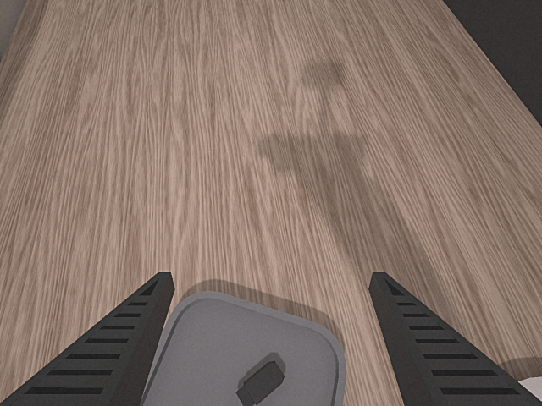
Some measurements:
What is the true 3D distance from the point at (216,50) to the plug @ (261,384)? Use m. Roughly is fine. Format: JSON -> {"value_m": 0.57}
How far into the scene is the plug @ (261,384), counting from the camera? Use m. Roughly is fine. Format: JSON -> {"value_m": 0.31}
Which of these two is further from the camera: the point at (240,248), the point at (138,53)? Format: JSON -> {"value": "point at (138,53)"}
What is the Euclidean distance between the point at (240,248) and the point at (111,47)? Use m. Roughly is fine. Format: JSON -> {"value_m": 0.48}
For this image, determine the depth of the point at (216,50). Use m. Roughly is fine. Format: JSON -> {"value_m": 0.59}
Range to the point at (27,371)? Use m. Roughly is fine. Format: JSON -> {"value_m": 0.32}
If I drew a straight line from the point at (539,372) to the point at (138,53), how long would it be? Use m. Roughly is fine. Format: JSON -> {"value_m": 0.76}
